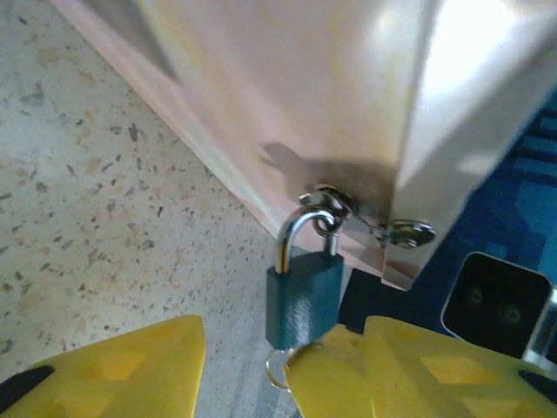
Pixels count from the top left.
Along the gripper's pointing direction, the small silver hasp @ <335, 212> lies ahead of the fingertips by 0.9 cm.
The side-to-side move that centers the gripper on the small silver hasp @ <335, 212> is 1.3 cm to the right.
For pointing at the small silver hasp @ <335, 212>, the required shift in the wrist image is up.
